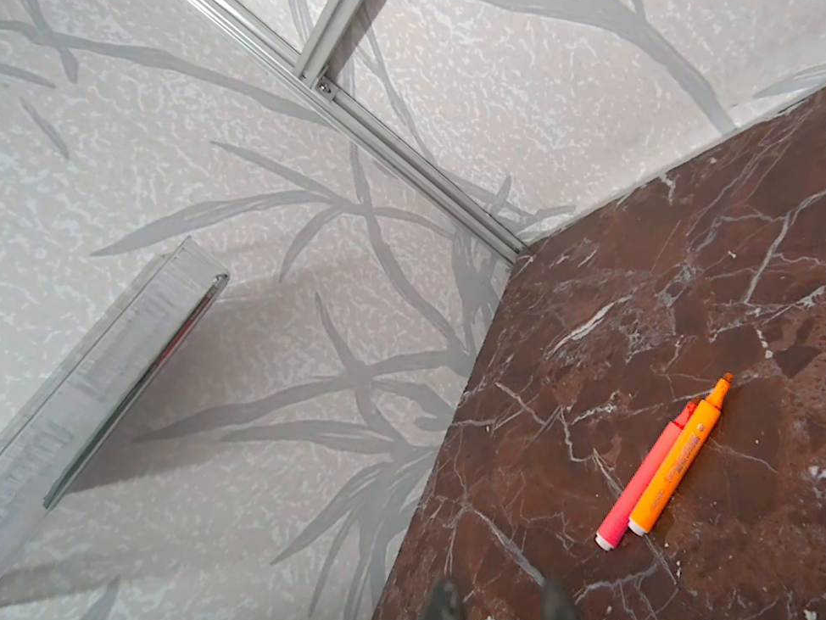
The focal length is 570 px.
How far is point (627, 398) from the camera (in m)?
0.498
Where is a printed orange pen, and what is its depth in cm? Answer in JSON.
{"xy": [708, 412], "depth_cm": 40.3}
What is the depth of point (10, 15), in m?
0.640
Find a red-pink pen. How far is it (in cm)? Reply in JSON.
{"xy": [611, 529], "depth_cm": 41.3}
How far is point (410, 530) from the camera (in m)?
0.672
